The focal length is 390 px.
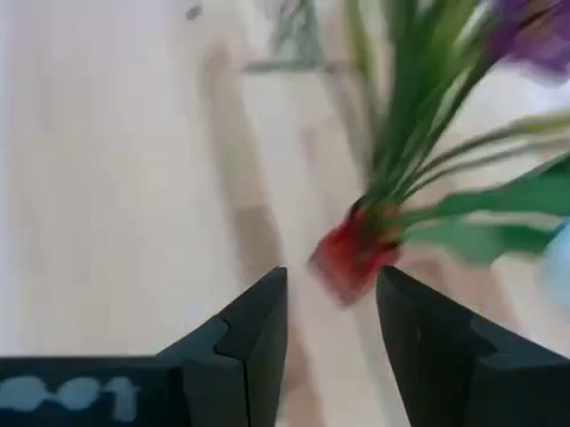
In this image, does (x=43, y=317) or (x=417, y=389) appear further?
(x=43, y=317)

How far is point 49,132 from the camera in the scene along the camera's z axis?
39.1 cm

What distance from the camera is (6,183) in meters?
0.368

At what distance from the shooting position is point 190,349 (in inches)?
2.47

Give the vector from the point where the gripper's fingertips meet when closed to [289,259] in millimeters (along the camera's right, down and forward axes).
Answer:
(-11, 20, 231)

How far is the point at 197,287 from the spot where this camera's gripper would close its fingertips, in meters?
0.243

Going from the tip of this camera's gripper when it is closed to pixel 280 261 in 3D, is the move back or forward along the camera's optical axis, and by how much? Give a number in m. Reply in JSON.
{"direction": "forward", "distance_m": 0.230}

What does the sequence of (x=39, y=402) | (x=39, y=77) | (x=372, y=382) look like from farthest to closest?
(x=39, y=77), (x=372, y=382), (x=39, y=402)

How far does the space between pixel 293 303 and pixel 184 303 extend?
92 mm

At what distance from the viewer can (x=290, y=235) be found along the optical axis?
349mm

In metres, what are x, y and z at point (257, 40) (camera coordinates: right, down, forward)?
(-0.031, -0.196, 0.438)

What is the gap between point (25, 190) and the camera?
1.200ft

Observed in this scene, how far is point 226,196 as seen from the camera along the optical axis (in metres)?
0.363

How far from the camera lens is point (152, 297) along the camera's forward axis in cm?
32.8

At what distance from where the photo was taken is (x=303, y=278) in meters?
0.333

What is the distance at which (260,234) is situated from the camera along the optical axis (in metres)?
0.349

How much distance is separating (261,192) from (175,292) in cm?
11.8

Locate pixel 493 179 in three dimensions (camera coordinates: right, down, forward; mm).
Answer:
(206, -33, 369)

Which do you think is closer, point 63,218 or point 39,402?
point 39,402

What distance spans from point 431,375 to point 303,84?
38.3 cm

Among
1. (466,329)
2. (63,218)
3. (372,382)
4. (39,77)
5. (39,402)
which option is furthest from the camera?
(39,77)

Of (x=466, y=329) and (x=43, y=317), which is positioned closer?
(x=466, y=329)

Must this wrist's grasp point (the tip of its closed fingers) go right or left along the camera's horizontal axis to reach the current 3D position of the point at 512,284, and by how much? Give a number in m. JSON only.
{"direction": "right", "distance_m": 0.188}

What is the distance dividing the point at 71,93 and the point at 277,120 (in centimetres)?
21.7

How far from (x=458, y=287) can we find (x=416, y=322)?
0.287 m

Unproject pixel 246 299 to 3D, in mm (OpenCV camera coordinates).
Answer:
(-8, 19, 84)

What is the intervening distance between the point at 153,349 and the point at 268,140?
0.217m
